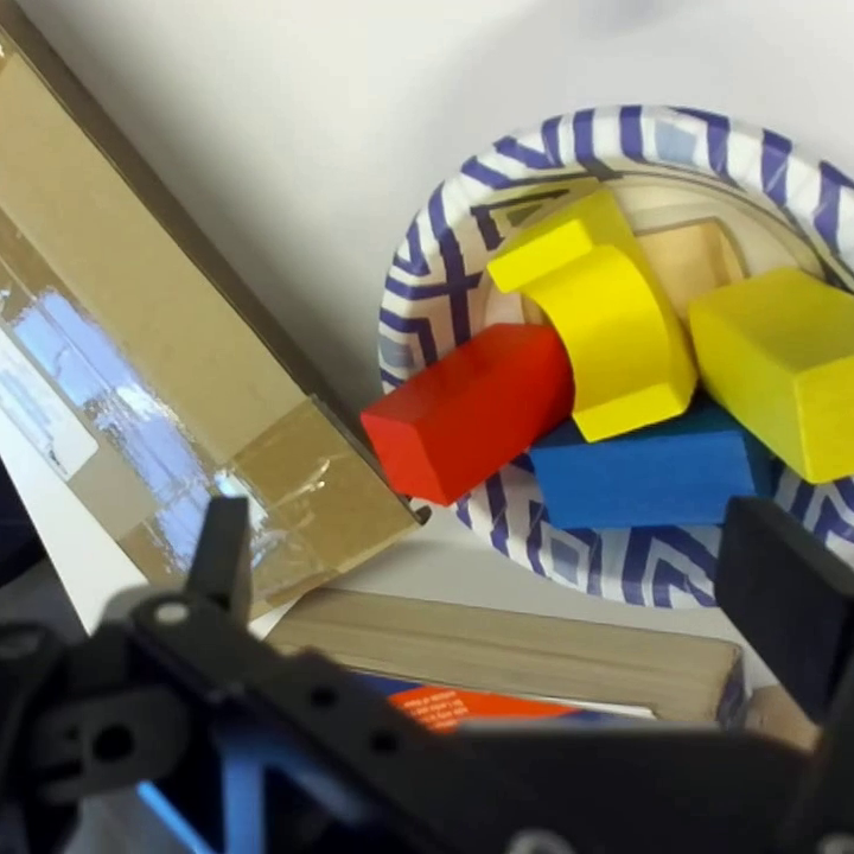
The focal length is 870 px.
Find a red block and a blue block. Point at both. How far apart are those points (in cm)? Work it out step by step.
Red block: at (471, 408), depth ≈ 24.6 cm
Blue block: at (644, 475), depth ≈ 24.7 cm
Offset across the image ≈ 5.3 cm
Depth offset = 24.7 - 24.6 = 0.1 cm
Straight-line distance = sqrt(offset across the image^2 + depth offset^2) = sqrt(5.3^2 + 0.1^2) = 5.3 cm
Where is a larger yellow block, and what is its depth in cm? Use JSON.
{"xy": [822, 368], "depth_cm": 18.7}
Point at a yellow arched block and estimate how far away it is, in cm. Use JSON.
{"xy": [620, 332], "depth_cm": 23.6}
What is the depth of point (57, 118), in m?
0.27
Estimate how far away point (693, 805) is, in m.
0.09
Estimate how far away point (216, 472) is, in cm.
30.7
